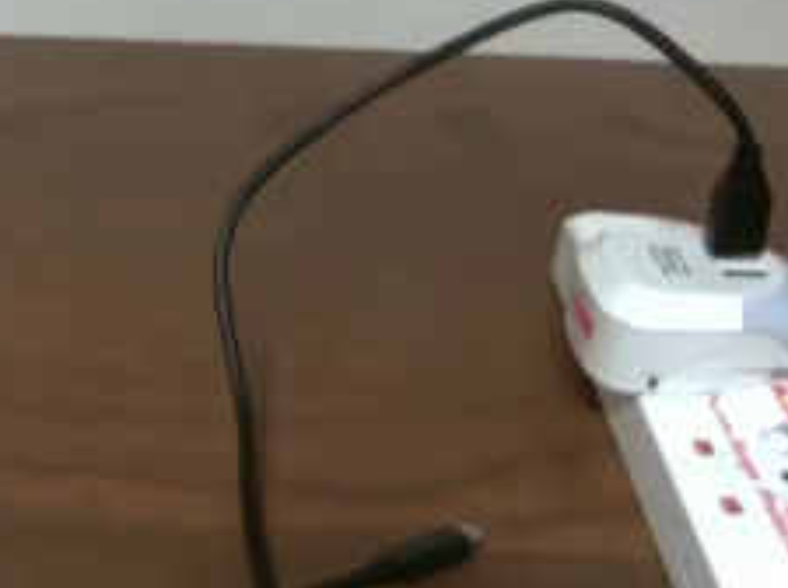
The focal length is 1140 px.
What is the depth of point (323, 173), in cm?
49.1
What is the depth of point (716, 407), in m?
0.322
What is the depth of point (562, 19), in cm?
60.1
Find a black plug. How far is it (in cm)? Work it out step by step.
Position in the image: (740, 208)
Endpoints: (732, 256), (751, 142)
Size in the image = sqrt((751 - 732)^2 + (256 - 142)^2) = 116 px
Actual size ≈ 3.4 cm
Depth = focal length * actual size / size in the image = 1140 * 3.4 / 116 = 33.4 cm
